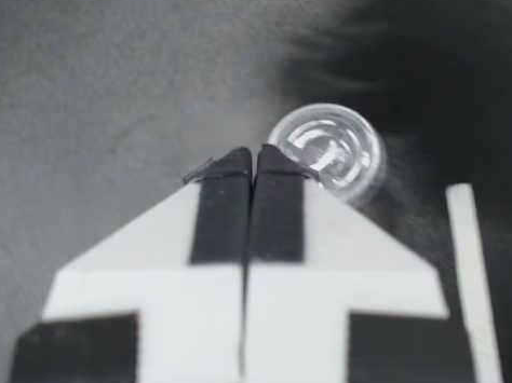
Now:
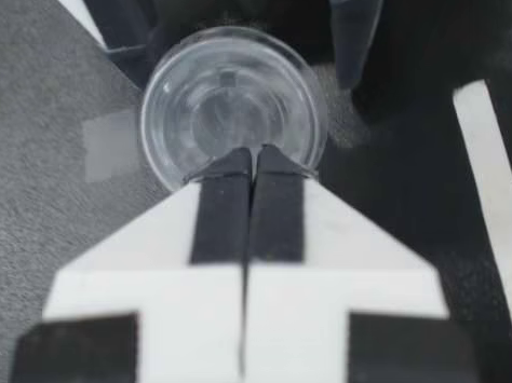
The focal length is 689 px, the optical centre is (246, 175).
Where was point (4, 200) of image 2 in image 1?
[120, 206]
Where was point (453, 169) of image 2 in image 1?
[441, 237]
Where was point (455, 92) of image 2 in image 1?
[449, 187]
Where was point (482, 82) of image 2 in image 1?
[468, 184]
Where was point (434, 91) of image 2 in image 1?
[436, 184]
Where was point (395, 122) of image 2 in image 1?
[408, 200]
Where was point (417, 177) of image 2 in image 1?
[417, 238]
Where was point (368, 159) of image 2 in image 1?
[387, 221]
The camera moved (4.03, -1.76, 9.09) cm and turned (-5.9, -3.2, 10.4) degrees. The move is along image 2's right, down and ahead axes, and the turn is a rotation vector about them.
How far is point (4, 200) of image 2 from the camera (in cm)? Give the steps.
In image 1: (120, 206)
Lens distortion: small
Without the rotation = (120, 206) rotated by (5.9, 3.2, -10.4) degrees = (161, 154)
Shift in x = 161 - 4 = 157 px
Pixels from centre = 161 - 246 = -85 px
Depth = (focal length · move right - pixels from centre · move ahead) / shift = (689 · 4.03 - (-85) · 9.09) / 157 = (2776.67 - (-772.65)) / 157 = 3549.32 / 157 = 22.6 cm
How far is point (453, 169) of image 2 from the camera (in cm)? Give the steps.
In image 1: (441, 237)
Lens distortion: small
Without the rotation = (441, 237) rotated by (5.9, 3.2, -10.4) degrees = (485, 126)
Shift in y = 126 - 169 = -43 px
Pixels from centre = 126 - 175 = -49 px
Depth = (focal length · move down - pixels from centre · move ahead) / shift = (689 · (-1.76) - (-49) · 9.09) / (-43) = (-1212.64 - (-445.41)) / (-43) = -767.23 / (-43) = 17.8 cm
